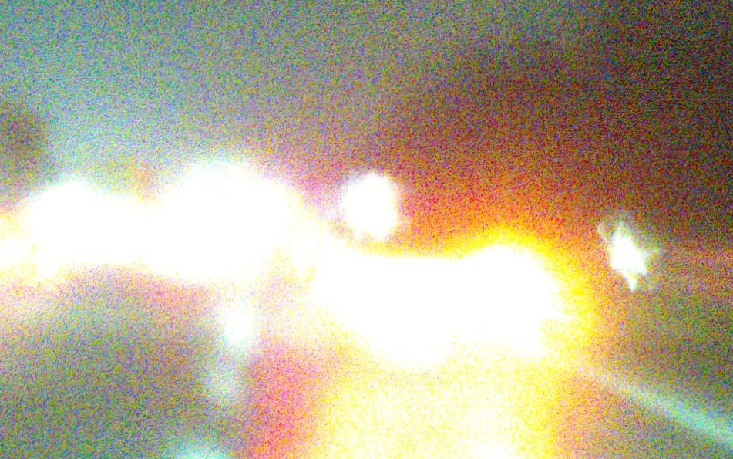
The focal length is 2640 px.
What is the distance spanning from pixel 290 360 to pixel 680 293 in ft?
11.8

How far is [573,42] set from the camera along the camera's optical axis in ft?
78.6

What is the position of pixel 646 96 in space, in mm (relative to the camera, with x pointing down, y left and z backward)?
(-1196, -2540, -24027)

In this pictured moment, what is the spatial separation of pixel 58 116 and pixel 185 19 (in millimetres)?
1451

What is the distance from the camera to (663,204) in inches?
950

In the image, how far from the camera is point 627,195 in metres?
24.1

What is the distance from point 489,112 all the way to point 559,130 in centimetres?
65

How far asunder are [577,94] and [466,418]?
10.1ft

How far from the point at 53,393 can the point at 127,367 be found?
71 cm

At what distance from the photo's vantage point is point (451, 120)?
24.0m

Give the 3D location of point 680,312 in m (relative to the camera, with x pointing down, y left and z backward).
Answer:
(0.75, -2.87, -24.09)

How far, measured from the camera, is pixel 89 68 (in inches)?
943

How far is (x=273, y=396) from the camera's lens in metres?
24.0

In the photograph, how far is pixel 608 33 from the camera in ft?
78.4

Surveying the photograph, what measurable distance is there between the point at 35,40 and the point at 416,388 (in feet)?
15.5

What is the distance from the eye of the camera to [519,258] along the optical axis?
24099mm

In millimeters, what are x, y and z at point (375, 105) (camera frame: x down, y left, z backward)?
(-1116, -86, -23945)

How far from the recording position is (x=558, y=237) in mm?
23910
